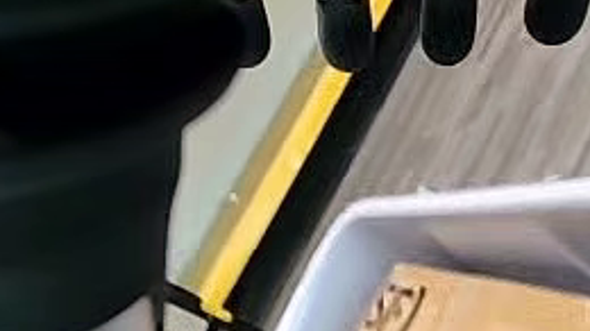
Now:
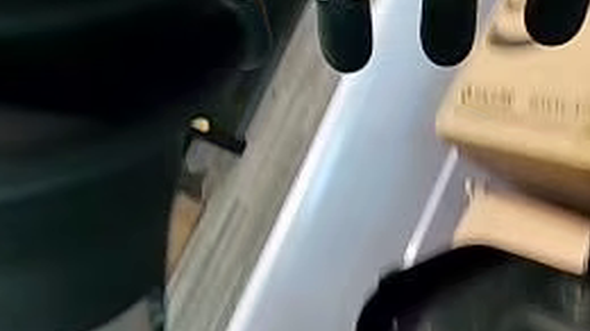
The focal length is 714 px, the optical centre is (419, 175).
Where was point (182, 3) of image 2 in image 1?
on the gripper
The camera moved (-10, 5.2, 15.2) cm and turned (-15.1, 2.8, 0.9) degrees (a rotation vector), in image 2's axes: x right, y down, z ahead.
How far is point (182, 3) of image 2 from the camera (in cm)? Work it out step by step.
Same point in image 1: it moves with the camera, so can't triangulate
Estimated depth ≈ 6.0 cm
